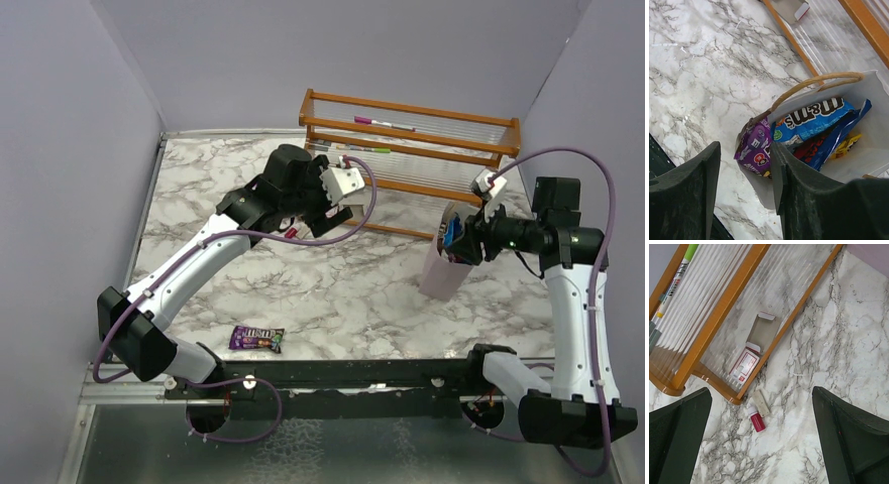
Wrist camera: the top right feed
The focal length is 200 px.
The straight-line distance between the gripper tips and the bag located at column 888, row 135 is 15.8 cm.
Compared with the jaws, the blue-white snack located at column 818, row 120 is off to the right.
In the gripper's forward direction, the gap from the tips to the purple snack located at column 756, row 147 measures 1.9 cm.
